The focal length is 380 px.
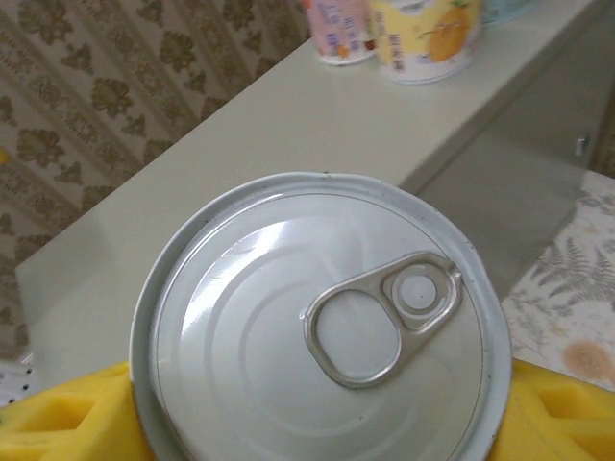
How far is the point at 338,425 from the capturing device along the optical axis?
7.1cm

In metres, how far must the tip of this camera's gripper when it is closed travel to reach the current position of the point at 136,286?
0.19

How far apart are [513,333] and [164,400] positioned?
499mm

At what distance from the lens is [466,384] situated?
7.1 cm

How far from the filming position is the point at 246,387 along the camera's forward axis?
0.242 ft

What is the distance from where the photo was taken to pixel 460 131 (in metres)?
0.23

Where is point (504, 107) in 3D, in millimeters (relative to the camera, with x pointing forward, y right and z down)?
(253, 132, -84)

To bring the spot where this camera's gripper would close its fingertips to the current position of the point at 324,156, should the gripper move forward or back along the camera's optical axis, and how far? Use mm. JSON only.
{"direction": "forward", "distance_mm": 164}

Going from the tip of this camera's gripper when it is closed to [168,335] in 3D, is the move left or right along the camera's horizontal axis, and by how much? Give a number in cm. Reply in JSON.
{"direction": "left", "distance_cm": 3.1}

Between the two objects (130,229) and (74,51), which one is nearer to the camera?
(130,229)

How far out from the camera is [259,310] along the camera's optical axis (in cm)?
7.7

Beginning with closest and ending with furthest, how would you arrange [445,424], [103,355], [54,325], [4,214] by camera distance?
1. [445,424]
2. [103,355]
3. [54,325]
4. [4,214]

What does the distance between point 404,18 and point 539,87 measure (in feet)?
0.39

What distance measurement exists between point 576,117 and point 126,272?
1.361ft

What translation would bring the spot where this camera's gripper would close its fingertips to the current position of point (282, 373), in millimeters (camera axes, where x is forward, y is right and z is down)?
(-20, -7, -7)

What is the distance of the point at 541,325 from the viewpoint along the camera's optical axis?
46.8cm

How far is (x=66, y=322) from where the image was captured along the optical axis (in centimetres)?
24.3

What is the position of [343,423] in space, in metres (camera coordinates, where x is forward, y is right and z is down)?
(0.071, 0.006, 0.037)

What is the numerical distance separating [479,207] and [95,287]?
0.973ft

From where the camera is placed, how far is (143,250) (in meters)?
0.26

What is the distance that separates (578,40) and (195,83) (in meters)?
0.62

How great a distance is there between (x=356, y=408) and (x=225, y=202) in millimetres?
53

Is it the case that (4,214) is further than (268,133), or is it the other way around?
(4,214)

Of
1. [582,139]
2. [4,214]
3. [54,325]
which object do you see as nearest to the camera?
[54,325]

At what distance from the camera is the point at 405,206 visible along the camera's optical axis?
83 millimetres

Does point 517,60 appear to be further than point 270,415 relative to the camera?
Yes

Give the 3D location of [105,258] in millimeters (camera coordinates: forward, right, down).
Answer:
(271, -149, 21)
